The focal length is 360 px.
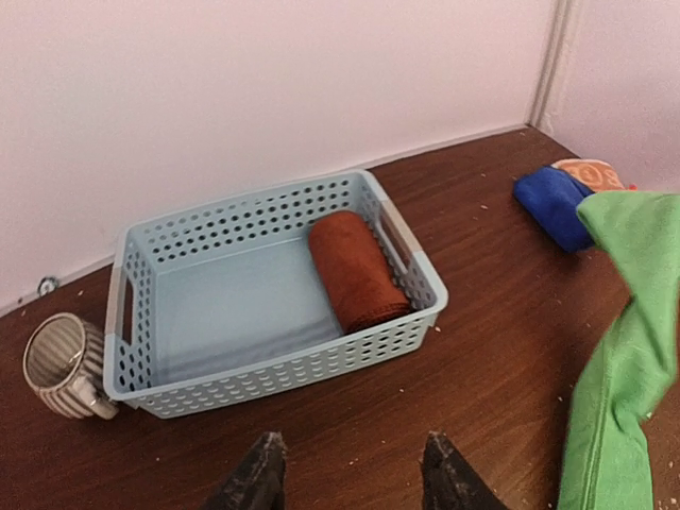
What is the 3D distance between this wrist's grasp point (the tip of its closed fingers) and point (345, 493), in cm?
21.3

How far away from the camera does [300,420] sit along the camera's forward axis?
11.85 inches

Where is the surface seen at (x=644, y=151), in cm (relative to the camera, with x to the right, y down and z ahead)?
(57.1, -22.1, 50.5)

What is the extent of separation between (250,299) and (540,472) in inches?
13.57

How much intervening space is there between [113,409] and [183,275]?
0.619 ft

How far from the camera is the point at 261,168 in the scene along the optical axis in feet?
1.640

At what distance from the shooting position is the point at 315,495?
255 mm

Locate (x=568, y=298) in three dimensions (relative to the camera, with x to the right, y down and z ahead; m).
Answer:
(0.270, 0.040, 0.382)

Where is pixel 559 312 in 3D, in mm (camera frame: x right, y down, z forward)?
(247, 55, 369)

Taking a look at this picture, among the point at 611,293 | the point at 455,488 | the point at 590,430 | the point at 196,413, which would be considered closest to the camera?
the point at 455,488

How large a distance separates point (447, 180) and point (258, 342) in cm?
37.3

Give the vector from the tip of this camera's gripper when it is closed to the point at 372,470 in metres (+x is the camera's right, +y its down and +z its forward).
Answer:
(0.019, 0.120, 0.177)

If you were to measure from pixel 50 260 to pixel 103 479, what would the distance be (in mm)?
337

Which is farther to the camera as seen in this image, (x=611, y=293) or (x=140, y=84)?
(x=611, y=293)

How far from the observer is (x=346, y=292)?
1.086 feet

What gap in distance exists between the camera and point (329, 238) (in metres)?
0.376

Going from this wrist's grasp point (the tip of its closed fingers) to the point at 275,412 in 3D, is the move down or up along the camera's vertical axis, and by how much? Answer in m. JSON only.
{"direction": "down", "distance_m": 0.082}

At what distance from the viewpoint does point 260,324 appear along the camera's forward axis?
1.193ft

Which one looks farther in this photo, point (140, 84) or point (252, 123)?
point (252, 123)

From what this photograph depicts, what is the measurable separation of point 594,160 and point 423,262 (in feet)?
1.519

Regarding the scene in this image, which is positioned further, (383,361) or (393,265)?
(393,265)

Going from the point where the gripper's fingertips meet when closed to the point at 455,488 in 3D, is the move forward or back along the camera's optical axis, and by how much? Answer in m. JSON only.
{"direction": "back", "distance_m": 0.029}

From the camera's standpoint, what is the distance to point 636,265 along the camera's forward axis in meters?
0.243

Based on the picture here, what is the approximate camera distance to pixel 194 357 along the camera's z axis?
336mm

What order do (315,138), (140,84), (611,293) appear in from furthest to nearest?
(315,138) → (611,293) → (140,84)

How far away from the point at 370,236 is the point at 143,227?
255 mm

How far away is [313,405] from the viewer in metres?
0.311
